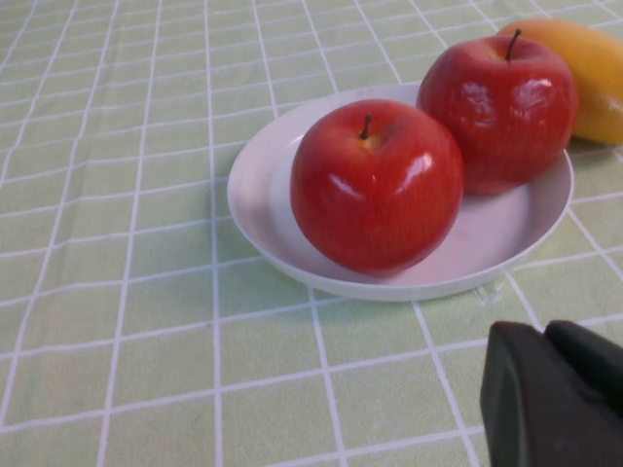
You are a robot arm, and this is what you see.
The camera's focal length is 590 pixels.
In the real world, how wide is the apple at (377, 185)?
7.8 centimeters.
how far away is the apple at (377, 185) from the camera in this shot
24.4 centimeters.
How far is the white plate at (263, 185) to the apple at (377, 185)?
12.7 centimeters.
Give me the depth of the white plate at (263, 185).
35.7 centimeters.
